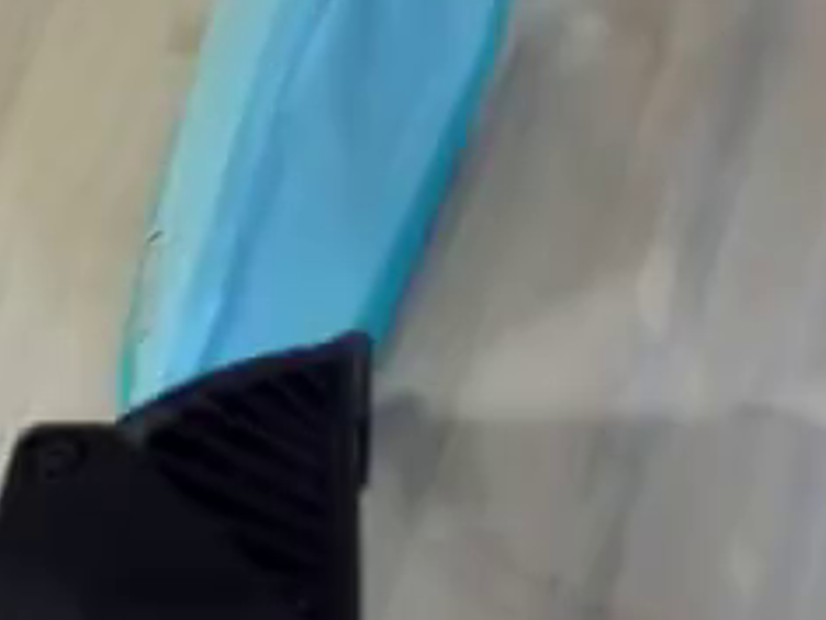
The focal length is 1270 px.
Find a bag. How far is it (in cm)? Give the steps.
Position in the image: (330, 64)
Endpoints: (202, 44), (465, 140)
Span in pixels = √((465 - 202)² + (140 - 44)²) = 280 px
Actual span ≈ 8.9 cm
Depth = focal length × actual span / span in pixels = 1270 × 8.9 / 280 = 40.4 cm
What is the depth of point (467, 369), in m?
0.423
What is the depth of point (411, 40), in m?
0.386
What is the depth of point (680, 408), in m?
0.415
